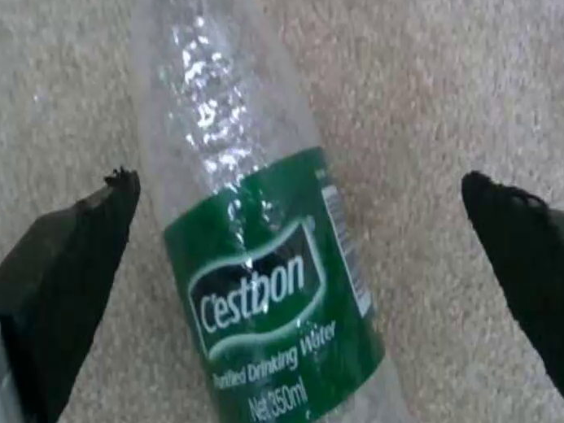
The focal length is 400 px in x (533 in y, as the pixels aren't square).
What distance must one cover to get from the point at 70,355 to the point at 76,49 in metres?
0.112

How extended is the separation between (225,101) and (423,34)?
108 millimetres

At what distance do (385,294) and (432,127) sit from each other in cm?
6.2

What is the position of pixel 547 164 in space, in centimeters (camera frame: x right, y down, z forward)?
(12.7, -1.7, 19.1)

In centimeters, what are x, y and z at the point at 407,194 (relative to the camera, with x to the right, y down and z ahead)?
(5.6, -0.6, 17.9)

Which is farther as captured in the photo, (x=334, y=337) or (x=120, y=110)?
(x=120, y=110)

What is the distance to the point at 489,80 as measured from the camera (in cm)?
18.8

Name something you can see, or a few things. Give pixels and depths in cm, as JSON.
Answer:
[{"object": "green label", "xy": [269, 299], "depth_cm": 12.0}]

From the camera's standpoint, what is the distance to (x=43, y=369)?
0.075 metres

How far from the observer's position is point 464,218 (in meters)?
0.183

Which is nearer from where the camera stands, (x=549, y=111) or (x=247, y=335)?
(x=247, y=335)

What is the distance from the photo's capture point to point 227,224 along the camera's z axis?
0.122 m

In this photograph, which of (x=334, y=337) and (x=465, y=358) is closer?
(x=334, y=337)

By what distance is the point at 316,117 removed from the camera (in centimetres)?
17.3

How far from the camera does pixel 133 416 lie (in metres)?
0.158

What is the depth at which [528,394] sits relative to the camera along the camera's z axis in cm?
18.5

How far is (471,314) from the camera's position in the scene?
0.182 m

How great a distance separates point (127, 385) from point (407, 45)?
16.4 cm
